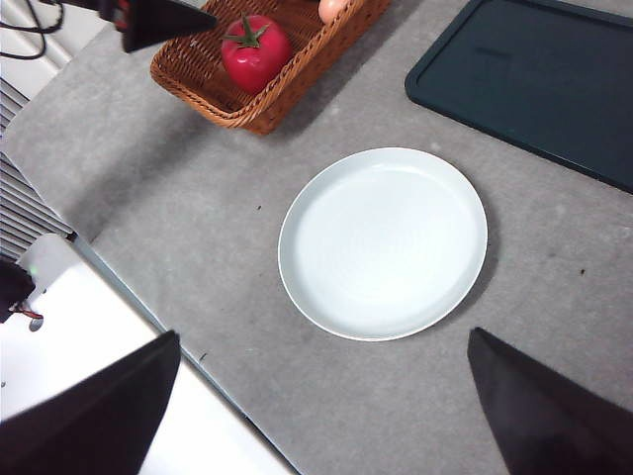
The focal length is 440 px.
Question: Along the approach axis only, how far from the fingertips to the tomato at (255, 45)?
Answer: About 15.8 inches.

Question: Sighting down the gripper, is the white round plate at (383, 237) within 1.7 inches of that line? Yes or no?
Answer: No.

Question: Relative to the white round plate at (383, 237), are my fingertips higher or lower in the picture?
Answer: Lower.

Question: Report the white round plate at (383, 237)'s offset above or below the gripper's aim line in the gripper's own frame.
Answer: Down: 3.0 inches.

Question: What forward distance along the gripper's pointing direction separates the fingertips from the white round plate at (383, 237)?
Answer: About 10.7 inches.

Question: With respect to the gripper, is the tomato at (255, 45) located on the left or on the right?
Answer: Left.

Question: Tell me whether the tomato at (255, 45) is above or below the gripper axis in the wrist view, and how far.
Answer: Up: 3.5 inches.

